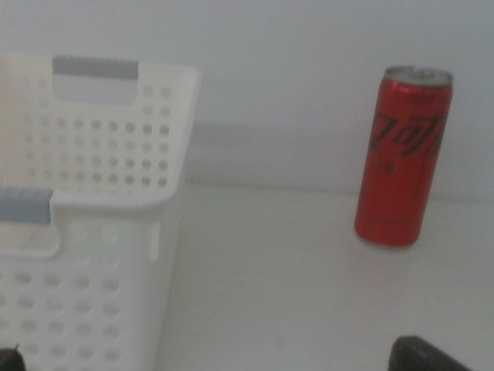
### Estimate the physical length of the can at pixel 416,86 from the picture.
6in

### open gripper how much for the can at pixel 416,86?
2in

### Estimate the true distance between the white perforated plastic basket at pixel 0,264 and the can at pixel 416,86.
13in

### In this picture, how far from the camera is the white perforated plastic basket at pixel 0,264?
11in

